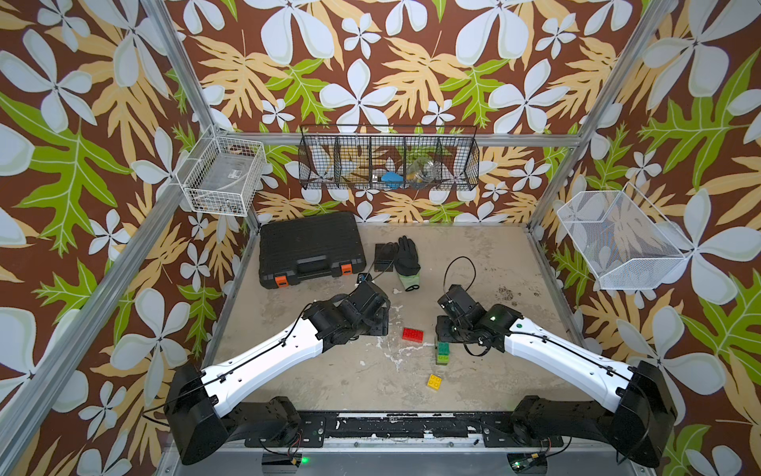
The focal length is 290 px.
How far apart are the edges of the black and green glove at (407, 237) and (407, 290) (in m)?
0.235
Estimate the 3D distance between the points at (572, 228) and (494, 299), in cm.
37.7
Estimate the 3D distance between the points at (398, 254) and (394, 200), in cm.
22.5
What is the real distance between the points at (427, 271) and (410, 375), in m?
0.380
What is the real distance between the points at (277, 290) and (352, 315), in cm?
55.4
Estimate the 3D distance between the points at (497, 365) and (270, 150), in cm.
101.1
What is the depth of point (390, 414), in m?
0.783
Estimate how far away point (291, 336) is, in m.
0.488
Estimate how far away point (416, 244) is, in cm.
115.2
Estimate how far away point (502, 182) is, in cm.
110.5
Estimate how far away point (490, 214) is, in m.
1.236
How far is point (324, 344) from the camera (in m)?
0.509
